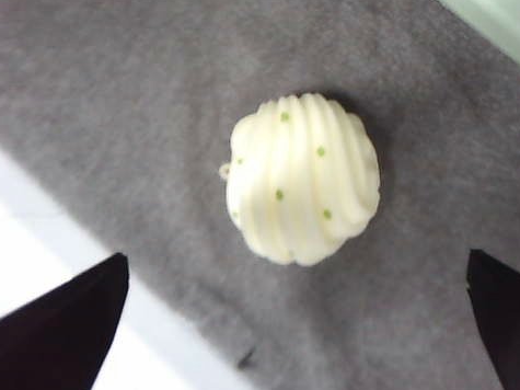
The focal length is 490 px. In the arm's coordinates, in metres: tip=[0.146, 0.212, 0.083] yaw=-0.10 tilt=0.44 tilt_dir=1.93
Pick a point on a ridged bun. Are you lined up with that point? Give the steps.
Ridged bun: at (302, 178)
Spot straight below the gripper: (322, 244)
Gap right in the image ≈ -0.006 m
Gap up in the image ≈ 0.020 m
Image right, in the arm's axes = (cos(yaw), sin(yaw)) = (cos(-0.10), sin(-0.10)) = (0.995, -0.100)
Image up, in the arm's axes = (-sin(yaw), cos(yaw)) = (0.100, 0.995)
Move = gap right × image right + gap up × image up = -0.006 × (0.995, -0.100) + 0.020 × (0.100, 0.995) = (-0.004, 0.021) m
New position = tip + move = (0.146, 0.212) + (-0.004, 0.021) = (0.142, 0.233) m
Distance to move = √((-0.004)² + 0.021²) = 0.021 m
Lined up (within 0.02 m)? 0.021 ≥ 0.02, so no
